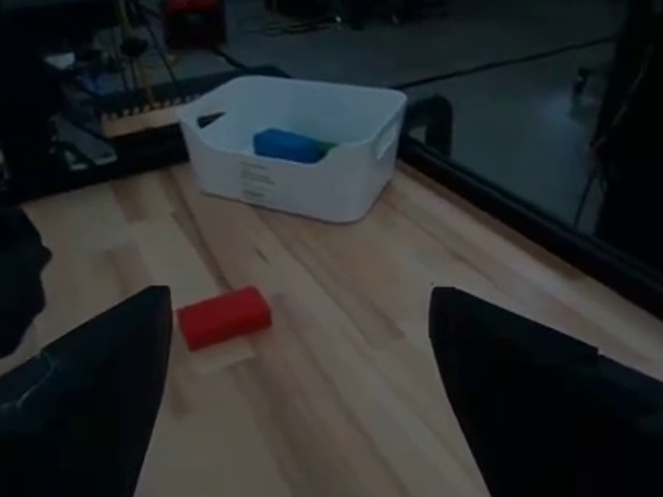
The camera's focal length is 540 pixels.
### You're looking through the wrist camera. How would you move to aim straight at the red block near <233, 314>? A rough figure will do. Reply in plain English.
To center the red block near <233, 314> on the tool axis, the gripper moves 25 millimeters to the left and 136 millimeters down.

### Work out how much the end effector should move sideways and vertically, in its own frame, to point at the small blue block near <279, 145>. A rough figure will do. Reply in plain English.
To line the gripper up with the small blue block near <279, 145> in its own frame, it should move 15 millimeters to the right and 69 millimeters down.

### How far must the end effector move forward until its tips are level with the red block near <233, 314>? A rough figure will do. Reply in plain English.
For the fingertips to be even with the red block near <233, 314>, the arm must advance 223 millimeters.

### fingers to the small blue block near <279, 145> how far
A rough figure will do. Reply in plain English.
Right now, the small blue block near <279, 145> is 447 millimeters from the gripper tips.

